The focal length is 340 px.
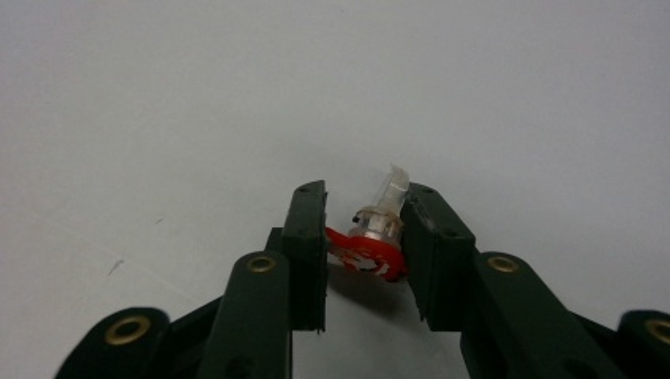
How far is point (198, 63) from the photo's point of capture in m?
0.154

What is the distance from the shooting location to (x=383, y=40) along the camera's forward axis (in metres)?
0.158

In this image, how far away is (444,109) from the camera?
13.7cm

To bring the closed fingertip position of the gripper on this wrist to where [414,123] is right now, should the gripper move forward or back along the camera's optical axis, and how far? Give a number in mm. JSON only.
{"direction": "forward", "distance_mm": 21}

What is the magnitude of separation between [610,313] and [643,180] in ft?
0.172

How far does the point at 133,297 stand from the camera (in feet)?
0.342

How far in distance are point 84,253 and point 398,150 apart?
113 millimetres

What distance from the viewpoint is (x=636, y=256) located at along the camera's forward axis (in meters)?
0.106

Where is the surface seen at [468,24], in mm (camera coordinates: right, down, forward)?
(63, -78, 162)

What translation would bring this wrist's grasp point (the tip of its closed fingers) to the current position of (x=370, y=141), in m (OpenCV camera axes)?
(0.005, -0.025, 0.018)

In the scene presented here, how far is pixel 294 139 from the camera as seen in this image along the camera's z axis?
132mm

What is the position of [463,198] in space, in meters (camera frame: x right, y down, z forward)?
(0.044, 0.003, 0.117)

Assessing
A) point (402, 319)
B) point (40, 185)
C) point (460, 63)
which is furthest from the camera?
point (460, 63)

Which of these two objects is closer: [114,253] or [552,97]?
[114,253]

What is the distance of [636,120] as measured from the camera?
0.431 ft

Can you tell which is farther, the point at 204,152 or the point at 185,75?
the point at 185,75

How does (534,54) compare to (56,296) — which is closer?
(56,296)

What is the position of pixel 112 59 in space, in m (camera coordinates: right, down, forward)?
(-0.102, -0.060, 0.158)

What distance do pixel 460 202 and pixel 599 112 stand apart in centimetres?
7.2

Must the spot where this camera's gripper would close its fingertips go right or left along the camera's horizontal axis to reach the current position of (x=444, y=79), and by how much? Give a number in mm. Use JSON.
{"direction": "right", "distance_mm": 38}

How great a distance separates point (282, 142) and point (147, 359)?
0.093 m

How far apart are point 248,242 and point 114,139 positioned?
0.073 m

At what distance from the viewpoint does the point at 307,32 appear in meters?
0.162

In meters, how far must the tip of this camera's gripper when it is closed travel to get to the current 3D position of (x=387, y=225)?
0.029

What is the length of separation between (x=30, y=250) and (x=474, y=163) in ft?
0.507

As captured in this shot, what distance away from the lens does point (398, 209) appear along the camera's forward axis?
0.085 meters

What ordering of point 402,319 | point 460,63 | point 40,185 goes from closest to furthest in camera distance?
point 402,319 < point 40,185 < point 460,63
